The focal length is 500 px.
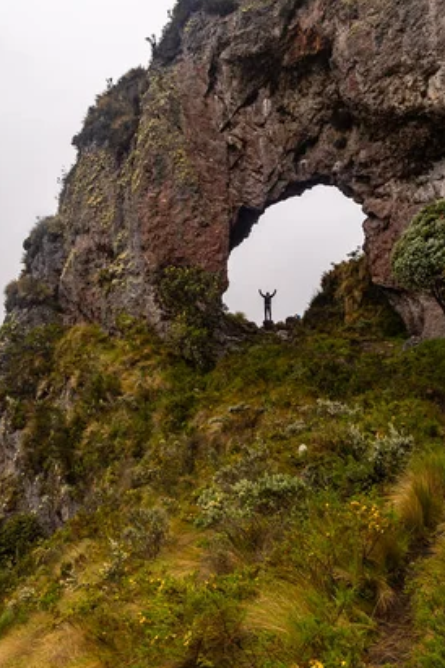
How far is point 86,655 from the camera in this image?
15.1 ft

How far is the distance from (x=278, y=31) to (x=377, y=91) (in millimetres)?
6764

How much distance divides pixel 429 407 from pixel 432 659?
9819 millimetres

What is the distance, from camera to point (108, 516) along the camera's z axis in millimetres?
12903

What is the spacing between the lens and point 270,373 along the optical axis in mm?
18249

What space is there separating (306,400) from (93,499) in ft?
28.5

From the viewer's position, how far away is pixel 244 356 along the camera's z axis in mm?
20998

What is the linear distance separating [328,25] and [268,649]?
2667 cm

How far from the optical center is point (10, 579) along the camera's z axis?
46.8 feet

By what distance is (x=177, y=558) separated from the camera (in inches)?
286

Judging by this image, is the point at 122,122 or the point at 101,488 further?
the point at 122,122

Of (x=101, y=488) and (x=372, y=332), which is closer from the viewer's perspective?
(x=101, y=488)

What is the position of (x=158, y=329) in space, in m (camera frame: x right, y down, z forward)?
(-3.09, -0.27, 24.50)

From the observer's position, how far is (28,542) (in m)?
21.3

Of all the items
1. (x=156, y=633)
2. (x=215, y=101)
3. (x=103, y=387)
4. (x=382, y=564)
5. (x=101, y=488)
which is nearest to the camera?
(x=156, y=633)

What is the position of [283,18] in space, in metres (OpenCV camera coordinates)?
(3.10, -15.97, 24.47)

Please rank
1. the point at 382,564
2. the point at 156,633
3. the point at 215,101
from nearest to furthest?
the point at 156,633, the point at 382,564, the point at 215,101

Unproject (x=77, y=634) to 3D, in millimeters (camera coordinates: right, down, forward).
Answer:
(-1484, 3088, 5344)

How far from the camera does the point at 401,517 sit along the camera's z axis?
5.54 metres

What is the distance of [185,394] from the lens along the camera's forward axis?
19.5 metres

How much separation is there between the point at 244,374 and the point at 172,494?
751cm

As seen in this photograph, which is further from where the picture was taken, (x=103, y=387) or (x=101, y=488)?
(x=103, y=387)

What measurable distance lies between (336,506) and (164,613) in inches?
123
